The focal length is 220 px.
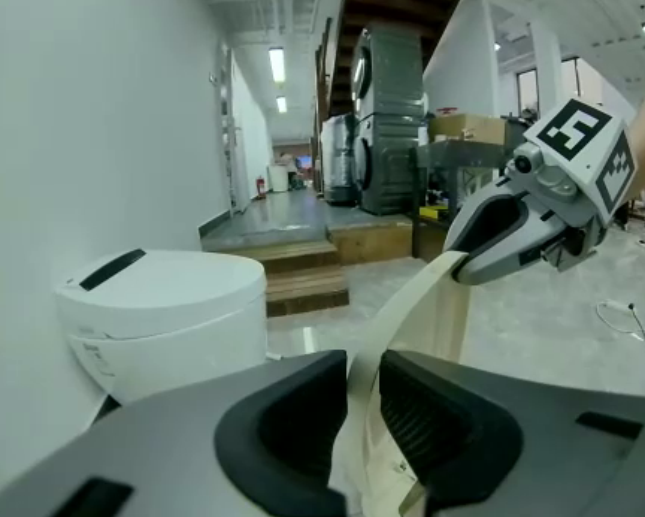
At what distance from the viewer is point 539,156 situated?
0.13m

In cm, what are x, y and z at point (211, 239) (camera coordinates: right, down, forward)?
(-87.7, -13.7, 173.7)

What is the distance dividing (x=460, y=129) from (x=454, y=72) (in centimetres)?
129.0

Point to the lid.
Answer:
(421, 308)

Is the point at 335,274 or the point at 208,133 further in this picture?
the point at 208,133

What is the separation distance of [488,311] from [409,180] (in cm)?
132.5

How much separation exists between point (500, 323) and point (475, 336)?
0.613ft

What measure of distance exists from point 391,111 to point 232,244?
169.4 cm

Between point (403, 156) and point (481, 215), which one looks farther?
point (403, 156)

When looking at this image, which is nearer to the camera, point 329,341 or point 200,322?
point 200,322

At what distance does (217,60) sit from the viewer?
6.195 ft

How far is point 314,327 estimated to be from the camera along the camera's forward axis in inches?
44.11

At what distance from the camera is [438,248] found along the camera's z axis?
162.1 centimetres

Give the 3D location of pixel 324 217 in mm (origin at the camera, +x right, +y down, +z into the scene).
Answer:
(16, -382, 2089)

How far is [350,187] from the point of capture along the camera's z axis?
8.590ft

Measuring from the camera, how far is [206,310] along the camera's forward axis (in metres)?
0.52

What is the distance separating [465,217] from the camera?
0.20 meters

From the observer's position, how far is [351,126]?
7.692 ft
